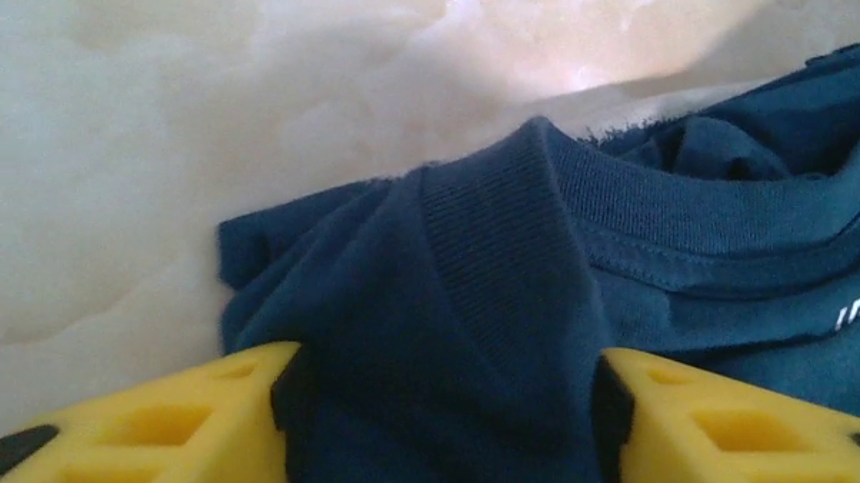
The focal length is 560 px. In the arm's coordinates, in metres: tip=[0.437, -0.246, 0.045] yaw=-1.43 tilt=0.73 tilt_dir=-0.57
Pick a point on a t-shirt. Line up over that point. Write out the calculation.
T-shirt: at (486, 293)
Where the gripper would land: (452, 374)
Error right in the image ~ 0.003 m
Error up in the image ~ 0.014 m
Image right, in the arm's axes = (cos(yaw), sin(yaw)) = (cos(-1.43), sin(-1.43)) = (0.140, -0.990)
Image up, in the arm's axes = (-sin(yaw), cos(yaw)) = (0.990, 0.140)
Move = error right * image right + error up * image up = 0.003 * (0.140, -0.990) + 0.014 * (0.990, 0.140) = (0.014, -0.001) m
Target = tip + move = (0.437, -0.246) + (0.014, -0.001) = (0.451, -0.247) m
Distance to move = sqrt(0.014**2 + (-0.001)**2) = 0.014 m
Lined up before moving (within 0.02 m)? 0.014 < 0.02, so yes
